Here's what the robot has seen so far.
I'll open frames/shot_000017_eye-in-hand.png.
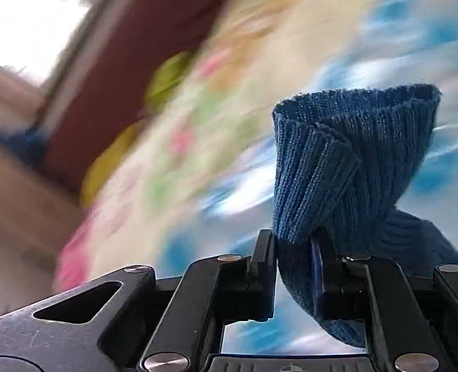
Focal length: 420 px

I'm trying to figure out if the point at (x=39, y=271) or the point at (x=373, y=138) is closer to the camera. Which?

point at (x=373, y=138)

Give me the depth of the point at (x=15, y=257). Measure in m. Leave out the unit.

2.45

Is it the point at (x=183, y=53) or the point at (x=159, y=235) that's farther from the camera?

point at (x=183, y=53)

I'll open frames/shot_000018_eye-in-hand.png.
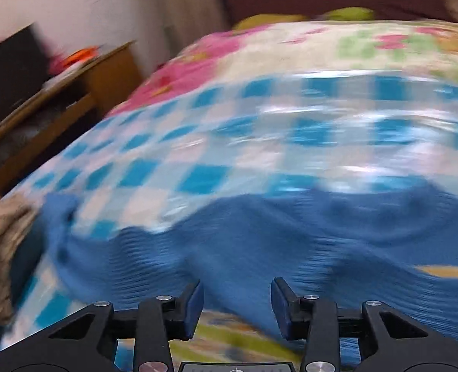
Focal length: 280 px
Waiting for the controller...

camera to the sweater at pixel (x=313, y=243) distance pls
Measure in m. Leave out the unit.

0.22

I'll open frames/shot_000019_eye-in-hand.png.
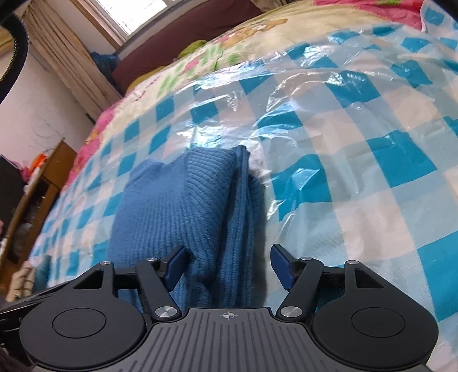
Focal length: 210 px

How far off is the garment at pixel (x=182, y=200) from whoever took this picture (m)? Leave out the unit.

0.18

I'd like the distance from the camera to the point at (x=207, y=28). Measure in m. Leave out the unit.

1.46

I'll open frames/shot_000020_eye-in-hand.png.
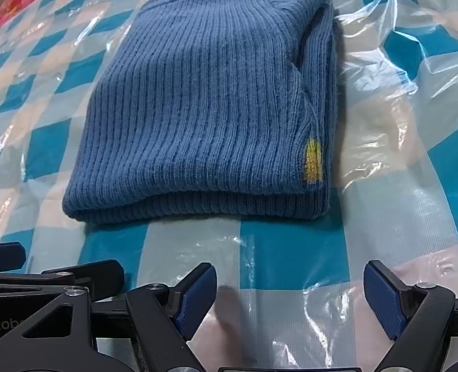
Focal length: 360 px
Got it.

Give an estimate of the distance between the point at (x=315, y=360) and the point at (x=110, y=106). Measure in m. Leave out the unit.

0.20

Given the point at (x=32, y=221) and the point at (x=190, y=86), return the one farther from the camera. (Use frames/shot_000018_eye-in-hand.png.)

point at (x=190, y=86)

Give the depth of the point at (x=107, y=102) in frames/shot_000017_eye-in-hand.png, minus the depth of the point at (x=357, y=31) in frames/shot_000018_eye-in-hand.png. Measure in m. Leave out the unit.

1.47

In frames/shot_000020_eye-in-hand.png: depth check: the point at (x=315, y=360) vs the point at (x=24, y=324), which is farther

point at (x=315, y=360)

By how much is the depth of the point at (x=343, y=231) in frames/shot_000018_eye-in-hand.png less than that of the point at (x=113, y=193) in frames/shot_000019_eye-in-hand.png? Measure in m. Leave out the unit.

0.17

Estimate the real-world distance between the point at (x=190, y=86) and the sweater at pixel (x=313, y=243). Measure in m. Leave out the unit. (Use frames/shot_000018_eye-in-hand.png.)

0.60

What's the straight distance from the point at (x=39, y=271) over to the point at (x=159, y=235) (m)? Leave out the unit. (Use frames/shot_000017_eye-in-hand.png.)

2.10

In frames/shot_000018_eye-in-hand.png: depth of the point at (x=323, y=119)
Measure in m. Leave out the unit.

0.38

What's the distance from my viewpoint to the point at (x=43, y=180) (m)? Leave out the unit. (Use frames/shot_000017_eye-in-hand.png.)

2.40

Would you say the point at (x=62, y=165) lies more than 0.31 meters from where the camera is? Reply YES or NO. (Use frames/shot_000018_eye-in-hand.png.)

YES.

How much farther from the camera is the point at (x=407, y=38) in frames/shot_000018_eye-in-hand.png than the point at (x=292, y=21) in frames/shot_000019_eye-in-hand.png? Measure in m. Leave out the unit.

0.10

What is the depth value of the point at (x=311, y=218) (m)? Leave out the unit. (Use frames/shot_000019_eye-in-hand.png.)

0.15

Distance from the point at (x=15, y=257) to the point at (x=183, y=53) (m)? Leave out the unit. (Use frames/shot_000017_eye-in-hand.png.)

1.67

